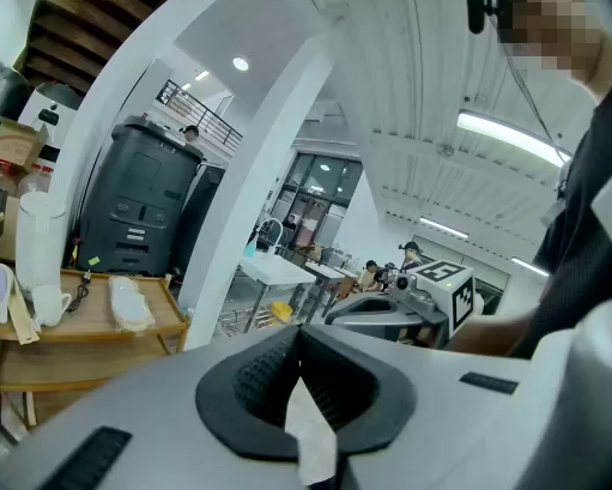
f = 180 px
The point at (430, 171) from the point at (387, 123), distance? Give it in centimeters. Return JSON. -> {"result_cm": 119.9}
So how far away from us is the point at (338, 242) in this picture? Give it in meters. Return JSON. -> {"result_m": 5.966}
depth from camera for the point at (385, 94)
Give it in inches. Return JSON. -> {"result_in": 61.7}
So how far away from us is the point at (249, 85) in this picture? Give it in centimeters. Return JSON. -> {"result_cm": 421.9}
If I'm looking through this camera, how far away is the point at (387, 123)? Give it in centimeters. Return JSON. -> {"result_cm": 202.3}
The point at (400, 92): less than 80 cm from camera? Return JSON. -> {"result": false}
